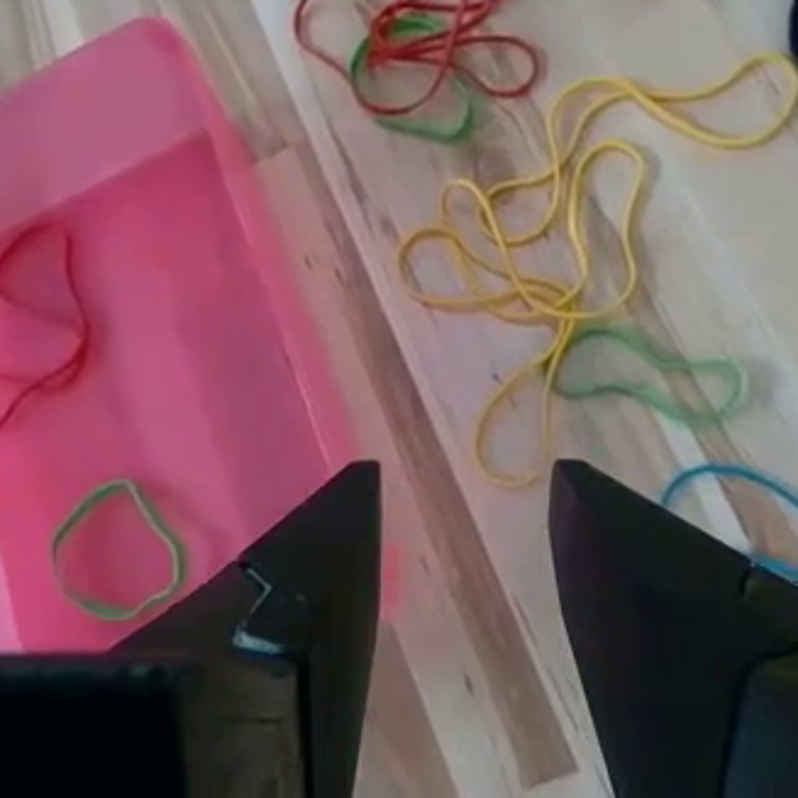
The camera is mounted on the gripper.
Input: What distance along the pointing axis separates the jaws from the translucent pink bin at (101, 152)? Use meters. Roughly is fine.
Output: 0.29 meters.
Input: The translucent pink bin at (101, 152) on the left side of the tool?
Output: Yes.
